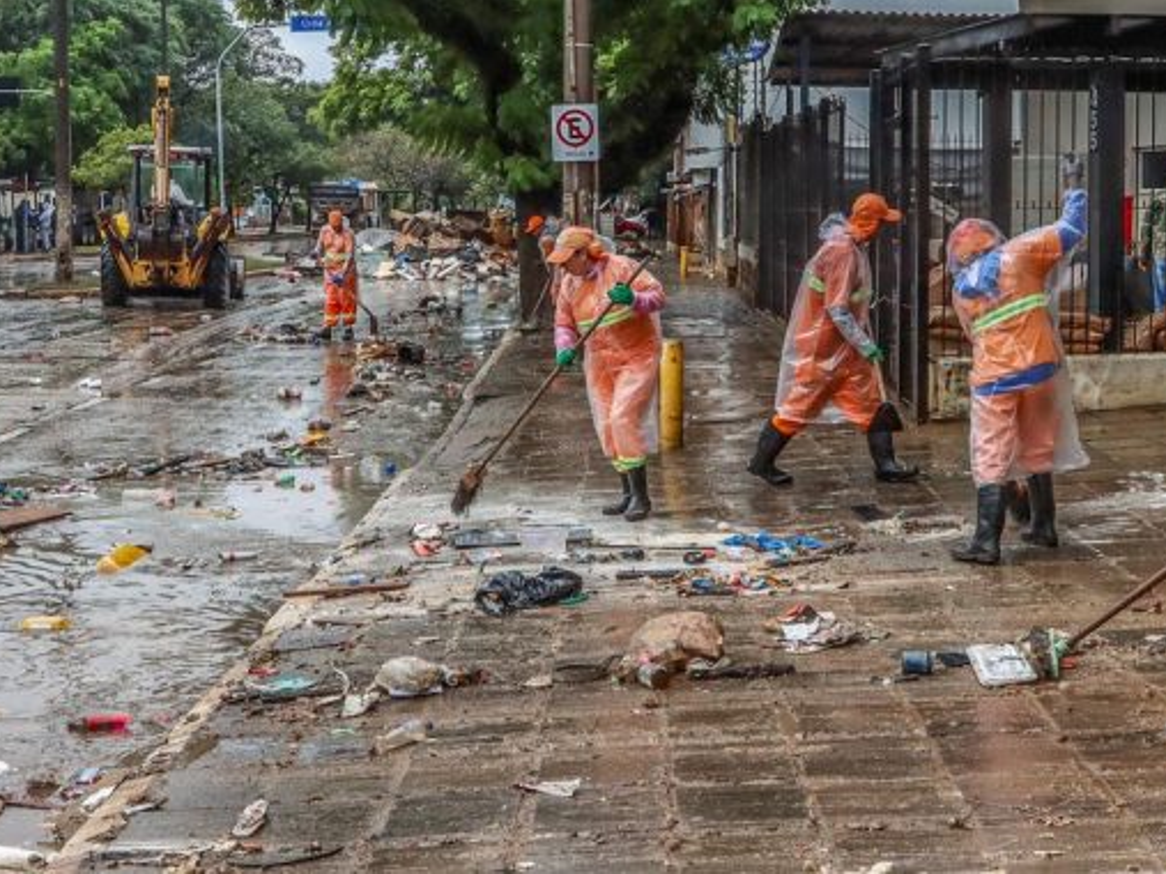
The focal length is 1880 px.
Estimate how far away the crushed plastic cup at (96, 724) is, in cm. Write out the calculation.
Opposite edges: (68, 725), (132, 721)
Actual size: about 22.7 cm
Apparent size = sqrt((132 - 68)^2 + (725 - 721)^2) = 64 px
Distance = focal length * actual size / apparent size = 1880 * 22.7 / 64 = 666.8 cm
